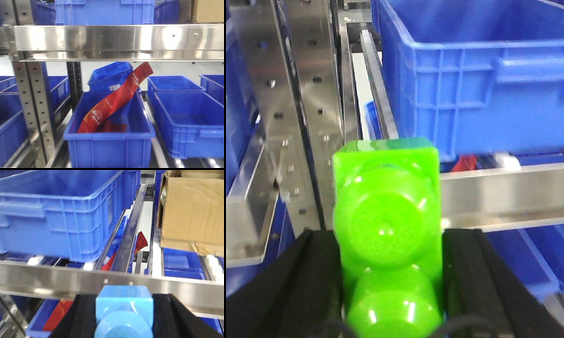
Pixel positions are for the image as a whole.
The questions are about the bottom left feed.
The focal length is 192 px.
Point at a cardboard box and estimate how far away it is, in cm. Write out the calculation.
Position in the image: (204, 208)
Endpoints: (201, 255), (206, 178)
Size in the image = √((206 − 201)² + (255 − 178)²) = 77 px
Physical size ≈ 19.3 cm
Distance = focal length × physical size / size in the image = 192 × 19.3 / 77 = 48.1 cm
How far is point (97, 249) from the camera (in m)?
0.501
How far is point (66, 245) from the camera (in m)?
0.482
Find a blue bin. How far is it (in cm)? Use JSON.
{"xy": [58, 208], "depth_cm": 42.3}
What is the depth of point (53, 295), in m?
0.482
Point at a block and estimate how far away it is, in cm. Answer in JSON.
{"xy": [123, 313], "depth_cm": 9.5}
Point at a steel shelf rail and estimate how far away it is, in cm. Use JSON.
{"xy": [46, 274], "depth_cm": 45.6}
